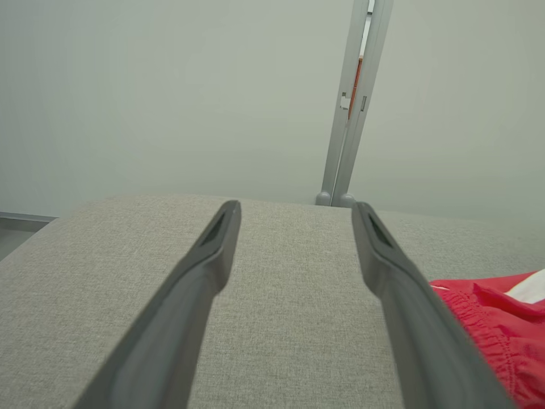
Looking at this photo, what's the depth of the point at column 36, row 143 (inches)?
28.8 in.
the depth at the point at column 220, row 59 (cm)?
60.7 cm.
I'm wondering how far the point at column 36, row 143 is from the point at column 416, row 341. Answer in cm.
95.5 cm.
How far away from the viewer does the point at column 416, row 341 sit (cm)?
6.0 cm.
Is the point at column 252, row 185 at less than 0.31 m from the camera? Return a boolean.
False
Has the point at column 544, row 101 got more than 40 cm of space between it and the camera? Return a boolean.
True
